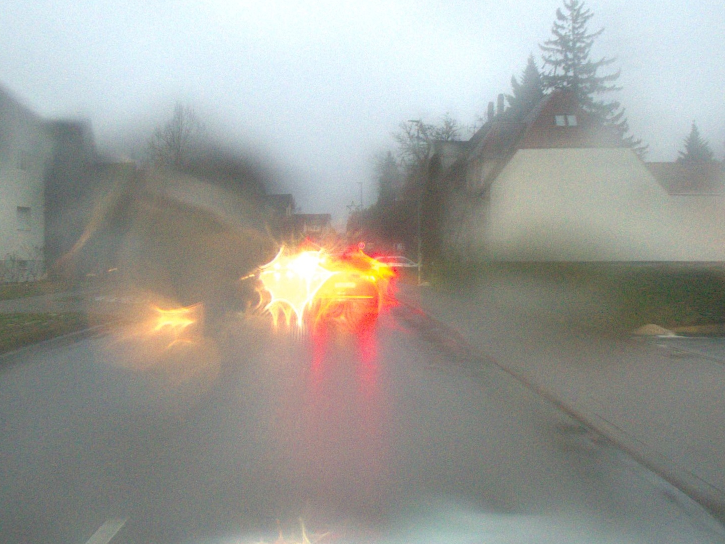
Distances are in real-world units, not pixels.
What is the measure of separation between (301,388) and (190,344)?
5402 mm

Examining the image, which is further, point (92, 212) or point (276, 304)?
point (92, 212)

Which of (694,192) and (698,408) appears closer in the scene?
(698,408)

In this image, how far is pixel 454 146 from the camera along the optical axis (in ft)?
200

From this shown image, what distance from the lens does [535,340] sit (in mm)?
14426

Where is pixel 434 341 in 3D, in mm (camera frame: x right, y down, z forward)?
(1349, 1239, 14978)

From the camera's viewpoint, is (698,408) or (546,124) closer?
(698,408)

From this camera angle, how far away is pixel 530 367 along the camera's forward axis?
1130 centimetres

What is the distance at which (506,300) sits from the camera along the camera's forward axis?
24077 mm

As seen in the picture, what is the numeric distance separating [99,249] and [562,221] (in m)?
37.5

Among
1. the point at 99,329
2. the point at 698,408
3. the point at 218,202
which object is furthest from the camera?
the point at 218,202

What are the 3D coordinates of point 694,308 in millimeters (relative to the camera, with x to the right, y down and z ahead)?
(5852, 613, 14050)

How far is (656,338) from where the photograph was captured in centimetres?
1381

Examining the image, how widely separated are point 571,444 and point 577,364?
14.3 feet

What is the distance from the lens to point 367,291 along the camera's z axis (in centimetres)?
2003

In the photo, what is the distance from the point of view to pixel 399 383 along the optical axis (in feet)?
33.3

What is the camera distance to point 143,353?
13.3 metres

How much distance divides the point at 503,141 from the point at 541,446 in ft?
127

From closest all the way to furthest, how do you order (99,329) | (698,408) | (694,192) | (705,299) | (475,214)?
(698,408)
(705,299)
(99,329)
(694,192)
(475,214)

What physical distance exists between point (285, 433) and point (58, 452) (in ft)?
6.24

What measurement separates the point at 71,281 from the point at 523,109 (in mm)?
43796

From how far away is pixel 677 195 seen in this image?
137 feet

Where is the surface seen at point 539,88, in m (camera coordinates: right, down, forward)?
(15.74, -15.54, 70.76)
